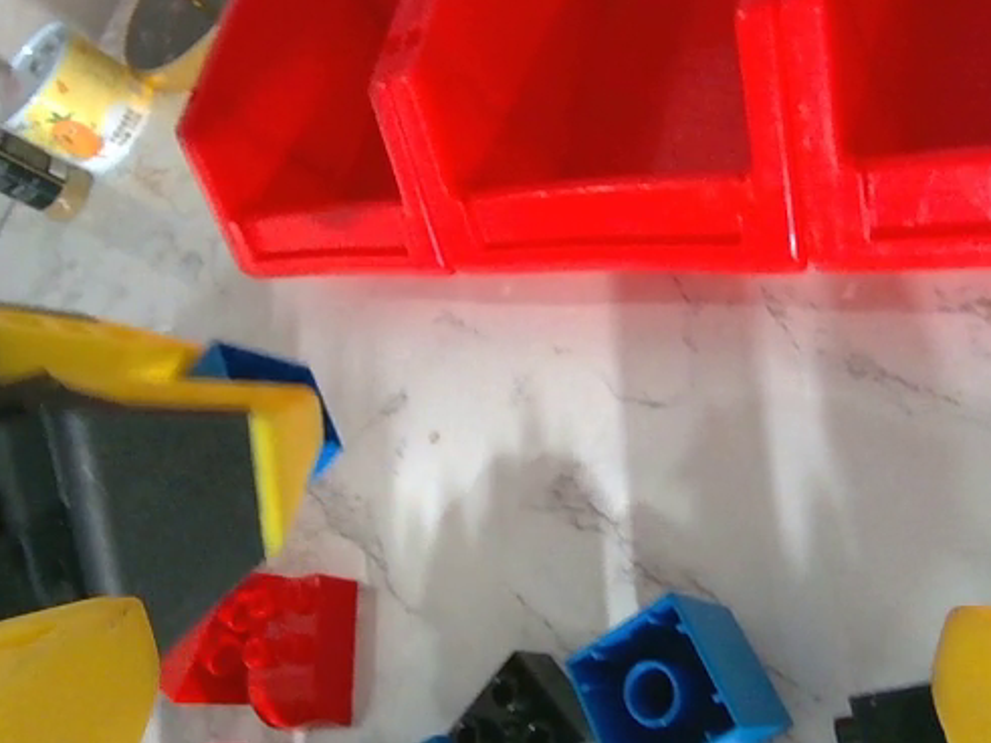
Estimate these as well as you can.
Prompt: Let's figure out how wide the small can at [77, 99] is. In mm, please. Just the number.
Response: 96

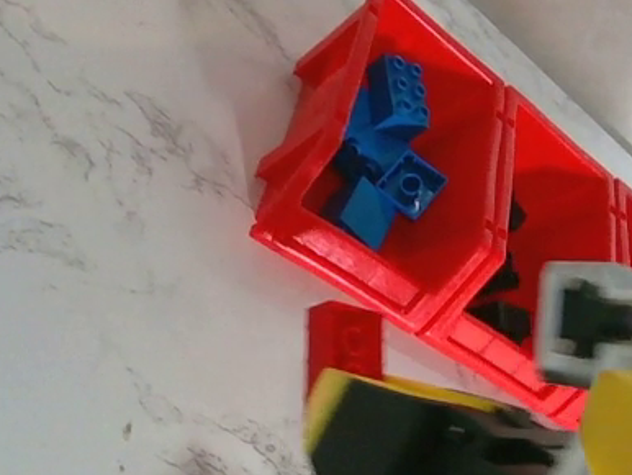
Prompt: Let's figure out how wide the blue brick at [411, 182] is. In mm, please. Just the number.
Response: 31

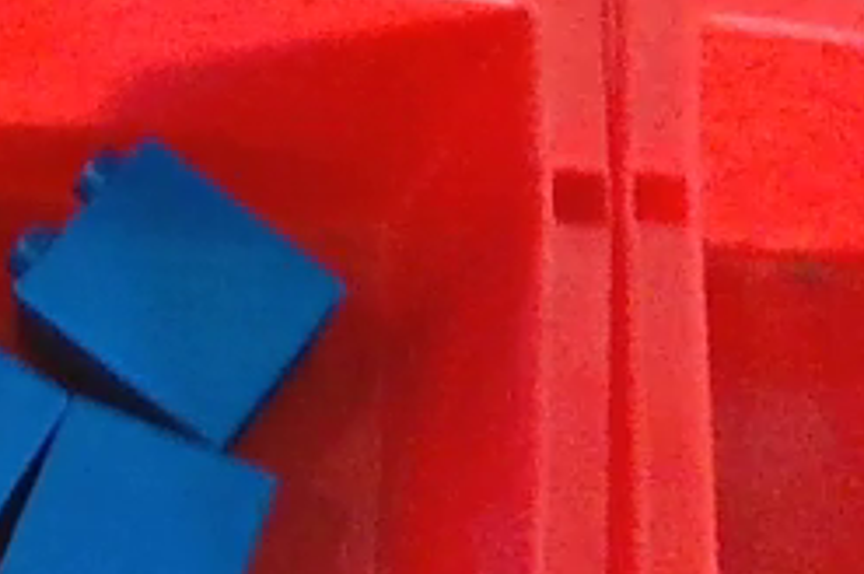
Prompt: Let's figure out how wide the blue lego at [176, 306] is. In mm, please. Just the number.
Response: 39

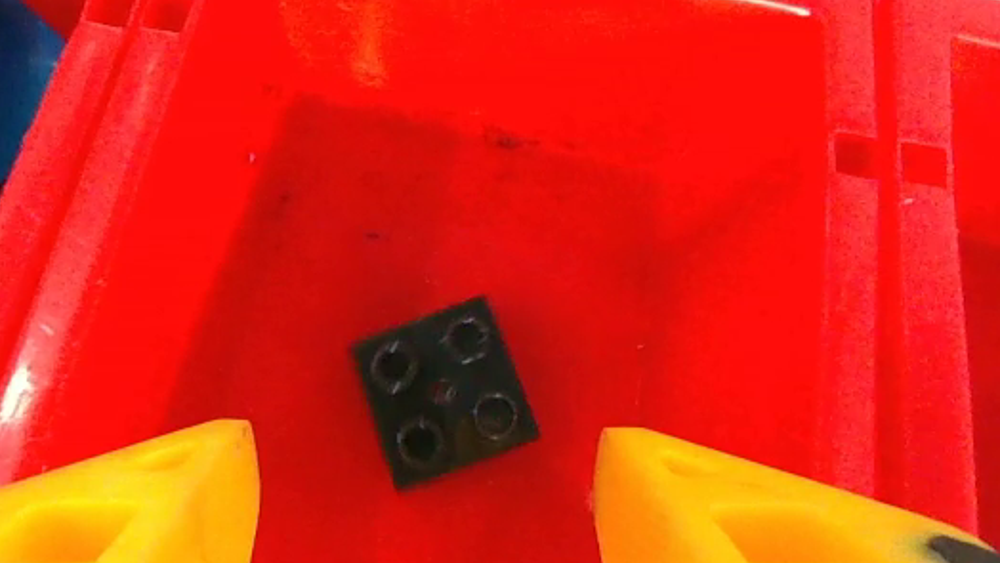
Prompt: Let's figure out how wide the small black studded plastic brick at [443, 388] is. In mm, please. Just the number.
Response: 31

